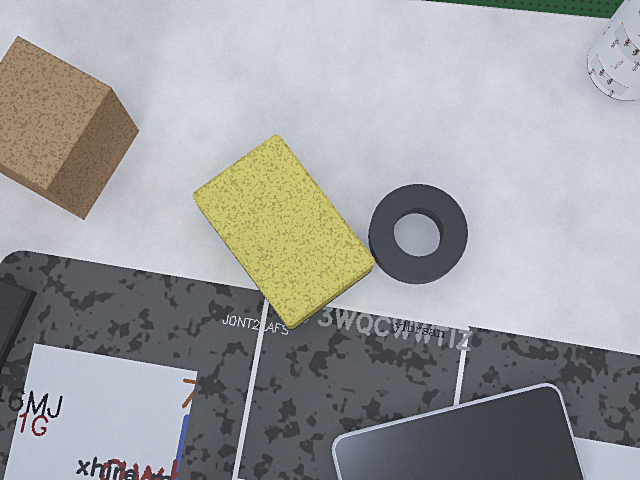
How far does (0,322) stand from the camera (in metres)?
0.593

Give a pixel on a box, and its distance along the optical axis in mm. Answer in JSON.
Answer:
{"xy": [59, 128], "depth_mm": 539}

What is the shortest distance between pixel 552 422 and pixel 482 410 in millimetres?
45

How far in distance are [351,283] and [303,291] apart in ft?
0.113

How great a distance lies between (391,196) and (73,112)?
204 millimetres

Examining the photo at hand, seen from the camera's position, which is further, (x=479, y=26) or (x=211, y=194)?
(x=479, y=26)

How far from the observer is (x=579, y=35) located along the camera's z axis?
644 mm

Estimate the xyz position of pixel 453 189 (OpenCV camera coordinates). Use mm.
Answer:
(89, -34, 625)

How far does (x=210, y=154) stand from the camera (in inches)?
24.74

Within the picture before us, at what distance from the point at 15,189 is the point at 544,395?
0.372 metres

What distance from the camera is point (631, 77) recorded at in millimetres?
593

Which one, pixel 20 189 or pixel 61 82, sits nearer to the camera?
pixel 61 82

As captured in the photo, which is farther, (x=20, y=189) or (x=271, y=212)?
(x=20, y=189)

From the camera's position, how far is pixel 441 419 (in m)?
0.589

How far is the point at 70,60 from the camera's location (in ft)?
2.100

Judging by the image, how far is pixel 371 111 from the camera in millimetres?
634

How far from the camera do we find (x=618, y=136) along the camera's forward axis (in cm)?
63.1

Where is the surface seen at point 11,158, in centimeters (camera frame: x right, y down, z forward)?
(-17.7, -4.7, 53.6)
